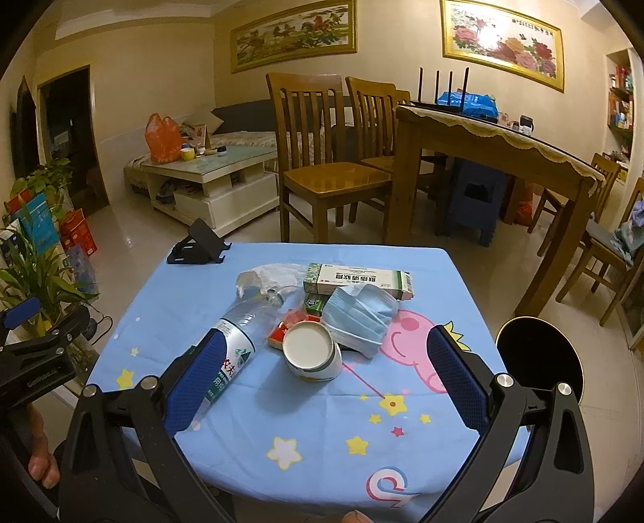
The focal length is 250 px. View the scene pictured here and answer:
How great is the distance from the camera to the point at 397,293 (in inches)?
13.72

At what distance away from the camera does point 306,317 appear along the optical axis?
1.119ft

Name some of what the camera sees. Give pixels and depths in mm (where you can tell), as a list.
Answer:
- dining table (503, 149): 572 mm
- small red wrapper (280, 334)
- round black bin (539, 362)
- black phone stand (197, 246)
- blue cartoon tablecloth (322, 435): 225 mm
- crumpled tissue (270, 276): 374 mm

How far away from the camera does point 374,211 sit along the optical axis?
5.510ft

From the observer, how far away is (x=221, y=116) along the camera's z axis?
2588 millimetres

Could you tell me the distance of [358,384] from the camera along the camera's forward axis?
0.909 feet

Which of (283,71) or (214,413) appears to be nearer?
(214,413)

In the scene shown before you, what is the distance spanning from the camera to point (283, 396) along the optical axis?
264 millimetres

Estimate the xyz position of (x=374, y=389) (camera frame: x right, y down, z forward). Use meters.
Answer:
(0.063, 0.154, 0.271)

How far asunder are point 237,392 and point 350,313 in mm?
175

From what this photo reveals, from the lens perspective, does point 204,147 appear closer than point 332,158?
No

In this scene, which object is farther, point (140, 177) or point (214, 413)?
point (140, 177)

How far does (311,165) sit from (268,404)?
1112 millimetres

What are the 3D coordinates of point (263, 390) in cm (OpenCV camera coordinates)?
(-7.4, 15.7, 27.0)

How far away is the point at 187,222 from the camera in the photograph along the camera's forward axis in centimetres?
146.0

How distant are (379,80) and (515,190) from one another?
144.2 centimetres

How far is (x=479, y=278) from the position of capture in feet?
3.601

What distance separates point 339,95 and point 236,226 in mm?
969
